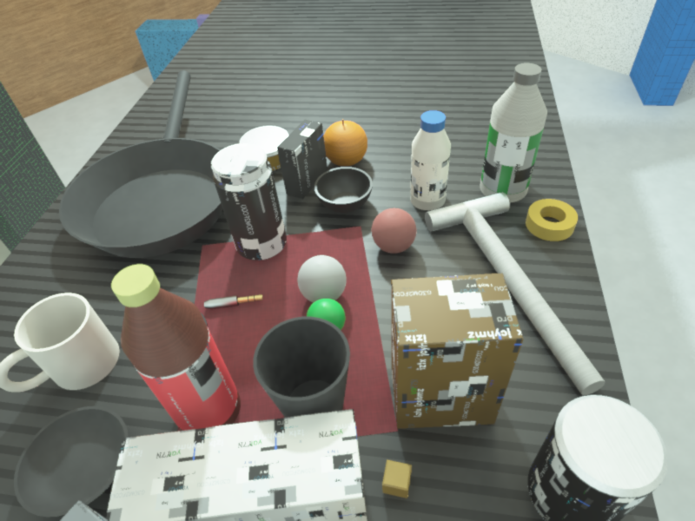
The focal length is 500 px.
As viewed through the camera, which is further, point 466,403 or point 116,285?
point 466,403

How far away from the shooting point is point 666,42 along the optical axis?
218.0 cm

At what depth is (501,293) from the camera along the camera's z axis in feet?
1.314

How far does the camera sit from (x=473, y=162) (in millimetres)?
758

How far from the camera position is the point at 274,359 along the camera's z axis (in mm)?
471

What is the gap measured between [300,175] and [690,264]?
1.605 metres

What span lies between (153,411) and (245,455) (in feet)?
0.534

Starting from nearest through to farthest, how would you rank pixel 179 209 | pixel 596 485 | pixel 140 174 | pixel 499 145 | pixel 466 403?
pixel 596 485 < pixel 466 403 < pixel 499 145 < pixel 179 209 < pixel 140 174

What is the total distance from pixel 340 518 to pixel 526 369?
24.1cm

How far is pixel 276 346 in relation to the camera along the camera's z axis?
0.467 meters

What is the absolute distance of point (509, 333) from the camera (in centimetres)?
37.5

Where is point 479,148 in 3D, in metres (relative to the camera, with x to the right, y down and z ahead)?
(0.207, -0.176, 0.782)

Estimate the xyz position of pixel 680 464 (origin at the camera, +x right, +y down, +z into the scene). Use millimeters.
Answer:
(849, 519, 1266)

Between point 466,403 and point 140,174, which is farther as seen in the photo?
point 140,174

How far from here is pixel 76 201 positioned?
0.708 meters

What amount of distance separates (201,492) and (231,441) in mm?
43

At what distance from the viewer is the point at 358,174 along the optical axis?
714 millimetres

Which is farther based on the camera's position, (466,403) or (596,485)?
(466,403)

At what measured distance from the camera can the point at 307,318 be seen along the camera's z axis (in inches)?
18.18

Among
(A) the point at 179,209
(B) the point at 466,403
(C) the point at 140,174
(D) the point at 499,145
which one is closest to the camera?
(B) the point at 466,403

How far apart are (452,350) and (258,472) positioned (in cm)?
17.9

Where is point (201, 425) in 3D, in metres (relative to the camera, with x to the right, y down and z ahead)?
(-0.137, 0.154, 0.464)

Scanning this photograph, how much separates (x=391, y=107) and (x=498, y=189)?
0.298 m
